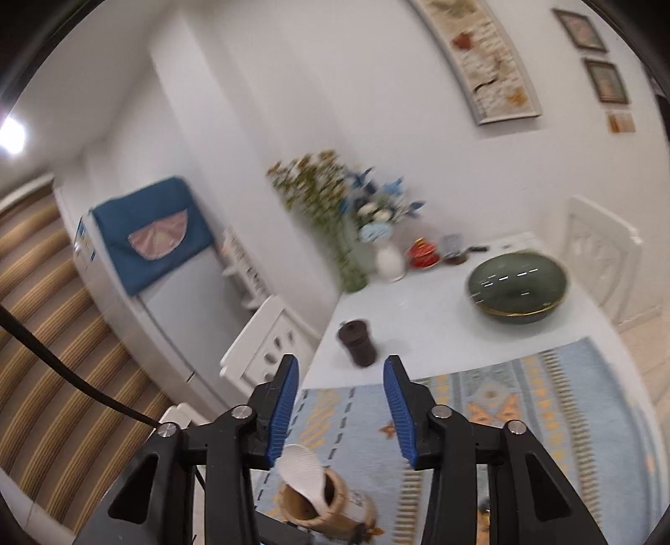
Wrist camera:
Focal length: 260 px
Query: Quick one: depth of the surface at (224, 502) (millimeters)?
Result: 43 millimeters
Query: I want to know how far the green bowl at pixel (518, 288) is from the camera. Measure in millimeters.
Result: 536 millimeters
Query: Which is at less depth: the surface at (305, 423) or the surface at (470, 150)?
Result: the surface at (305, 423)
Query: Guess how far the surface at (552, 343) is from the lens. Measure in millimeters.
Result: 383 millimeters
